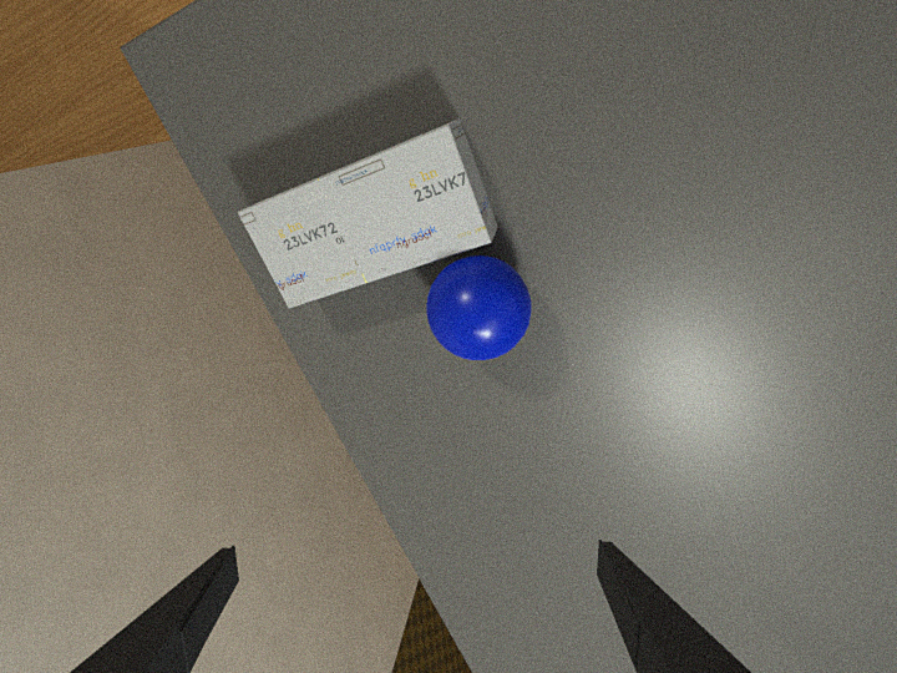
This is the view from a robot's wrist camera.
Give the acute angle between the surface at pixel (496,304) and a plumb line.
52°.
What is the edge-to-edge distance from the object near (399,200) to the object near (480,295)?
0.006 metres.
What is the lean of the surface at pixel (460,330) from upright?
79°.
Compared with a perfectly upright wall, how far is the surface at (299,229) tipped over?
90°.
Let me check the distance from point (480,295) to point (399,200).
0.077 metres.
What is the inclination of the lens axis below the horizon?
61°.
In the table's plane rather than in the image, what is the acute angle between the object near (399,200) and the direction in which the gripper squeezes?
21°.
